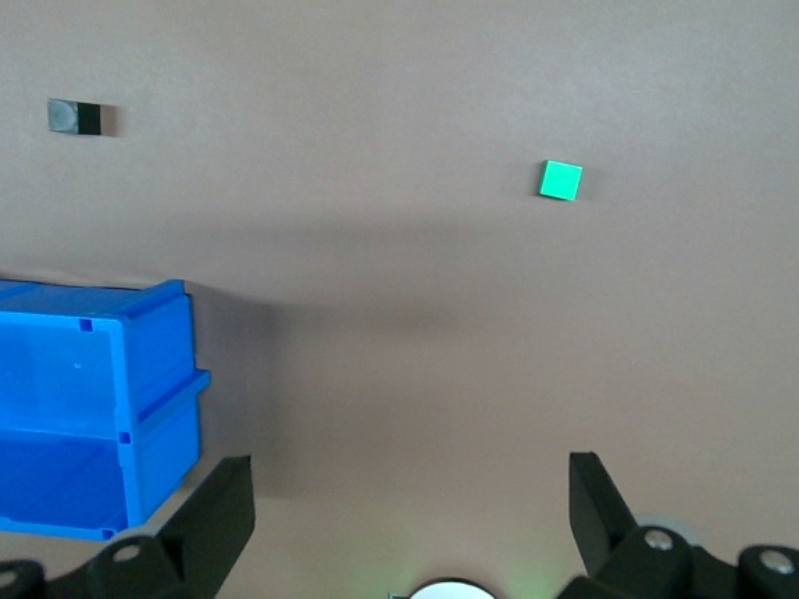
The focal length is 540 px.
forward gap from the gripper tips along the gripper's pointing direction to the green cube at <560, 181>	40.2 centimetres
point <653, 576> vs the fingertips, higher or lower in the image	Lower
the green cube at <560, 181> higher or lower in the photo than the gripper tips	Higher
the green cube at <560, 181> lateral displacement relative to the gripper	Right 13.0 centimetres
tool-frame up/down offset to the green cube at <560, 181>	Up 10.2 centimetres
